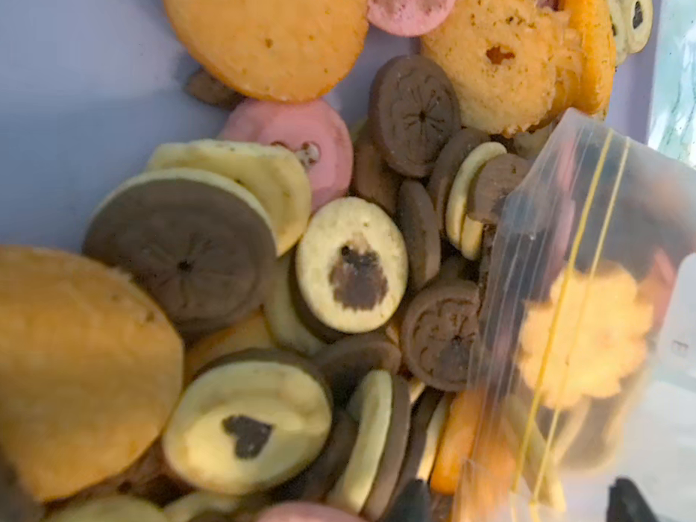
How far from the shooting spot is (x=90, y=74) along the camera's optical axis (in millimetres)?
109

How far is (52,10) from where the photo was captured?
0.341ft

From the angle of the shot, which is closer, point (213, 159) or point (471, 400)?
point (213, 159)

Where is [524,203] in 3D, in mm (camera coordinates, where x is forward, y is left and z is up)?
(131, -48, 15)

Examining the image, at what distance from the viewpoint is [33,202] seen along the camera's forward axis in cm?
11.1

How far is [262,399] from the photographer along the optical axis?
116 millimetres

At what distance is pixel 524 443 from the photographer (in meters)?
0.127

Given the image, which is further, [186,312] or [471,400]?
[471,400]

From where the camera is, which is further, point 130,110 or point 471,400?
point 471,400

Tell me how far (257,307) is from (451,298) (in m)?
0.049

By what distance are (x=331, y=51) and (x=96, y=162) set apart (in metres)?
0.050

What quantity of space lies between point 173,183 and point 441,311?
0.070 m

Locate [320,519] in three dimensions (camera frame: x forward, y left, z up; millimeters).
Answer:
(112, 4, -49)

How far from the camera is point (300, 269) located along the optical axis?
0.410 ft

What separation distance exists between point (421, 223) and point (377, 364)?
3.5 cm

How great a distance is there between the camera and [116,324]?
107 mm

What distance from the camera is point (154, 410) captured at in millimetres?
113

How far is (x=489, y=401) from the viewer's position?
136 mm

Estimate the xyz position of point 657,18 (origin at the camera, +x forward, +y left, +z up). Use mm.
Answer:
(211, -150, 113)

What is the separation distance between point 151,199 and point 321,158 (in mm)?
38

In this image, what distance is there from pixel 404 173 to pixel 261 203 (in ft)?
0.128
